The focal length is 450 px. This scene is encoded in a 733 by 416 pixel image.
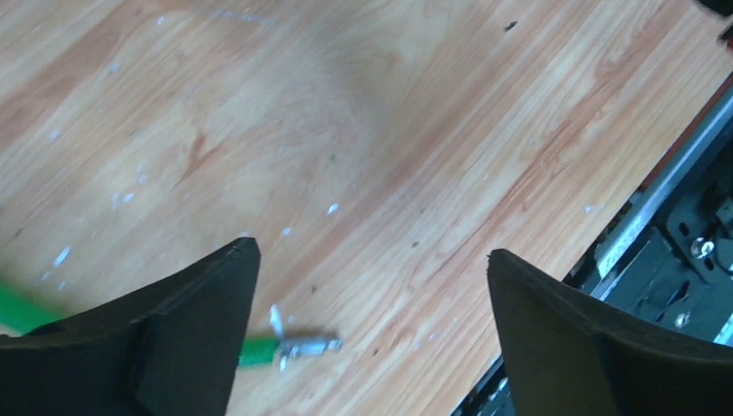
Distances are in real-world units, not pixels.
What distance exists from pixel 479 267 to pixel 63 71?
9.07 inches

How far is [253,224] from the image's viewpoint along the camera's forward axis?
0.730 ft

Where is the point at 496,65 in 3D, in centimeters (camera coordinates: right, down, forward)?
(7.5, -8.2, 25.2)

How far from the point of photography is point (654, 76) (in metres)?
0.285

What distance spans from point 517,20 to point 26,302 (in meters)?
0.287

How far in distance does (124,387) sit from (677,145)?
0.343 metres

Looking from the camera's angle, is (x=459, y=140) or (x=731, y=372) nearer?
(x=731, y=372)

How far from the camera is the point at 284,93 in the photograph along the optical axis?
0.726 feet

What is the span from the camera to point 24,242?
0.644 ft

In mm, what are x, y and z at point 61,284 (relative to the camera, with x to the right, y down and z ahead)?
(-138, 34, 202)

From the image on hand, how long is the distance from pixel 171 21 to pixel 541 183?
21.8 cm

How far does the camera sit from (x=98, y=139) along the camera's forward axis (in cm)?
20.1

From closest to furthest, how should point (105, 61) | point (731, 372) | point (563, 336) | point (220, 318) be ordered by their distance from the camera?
point (731, 372) → point (563, 336) → point (220, 318) → point (105, 61)

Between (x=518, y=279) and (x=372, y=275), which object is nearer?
(x=518, y=279)

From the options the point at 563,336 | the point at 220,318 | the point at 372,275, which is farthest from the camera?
the point at 372,275

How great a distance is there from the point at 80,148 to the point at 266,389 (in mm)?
146

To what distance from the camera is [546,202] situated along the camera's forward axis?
0.269m

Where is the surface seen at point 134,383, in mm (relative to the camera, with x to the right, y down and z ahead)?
(-40, 30, 76)

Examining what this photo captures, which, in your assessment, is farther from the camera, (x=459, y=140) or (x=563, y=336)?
(x=459, y=140)

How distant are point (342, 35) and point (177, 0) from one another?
0.079m

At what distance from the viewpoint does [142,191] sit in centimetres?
20.8

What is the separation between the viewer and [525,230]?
10.49 inches

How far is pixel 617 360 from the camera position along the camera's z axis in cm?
7.0
